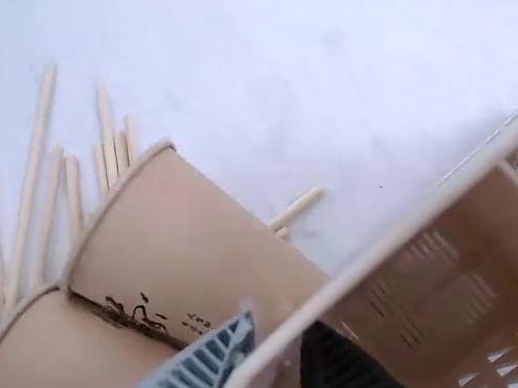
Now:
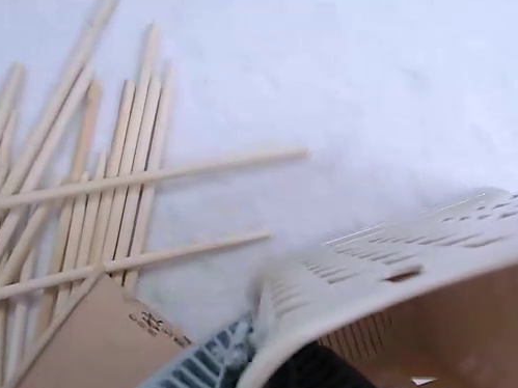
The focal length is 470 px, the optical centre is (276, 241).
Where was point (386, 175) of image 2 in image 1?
[364, 121]
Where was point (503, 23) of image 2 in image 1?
out of view
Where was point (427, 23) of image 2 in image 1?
out of view
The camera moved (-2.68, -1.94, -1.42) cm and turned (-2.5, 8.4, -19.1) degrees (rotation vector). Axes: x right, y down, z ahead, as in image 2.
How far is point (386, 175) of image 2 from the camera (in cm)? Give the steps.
Same point in image 1: (364, 121)
Lens distortion: small
With the camera's turn undone = (364, 121) rotated by (2.5, -8.4, 19.1) degrees = (333, 126)
Parallax in x = 333 - 386 = -53 px
Pixels from centre = 333 - 276 = 57 px
Depth = (focal length * move right - pixels from centre * move ahead) / parallax = (470 * (-2.68) - 57 * (-1.42)) / (-53) = (-1259.6 - (-80.94)) / (-53) = -1178.66 / (-53) = 22.2 cm
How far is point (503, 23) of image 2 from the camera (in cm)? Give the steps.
Same point in image 1: out of view, so can't triangulate
Depth by eye ≈ 21.2 cm
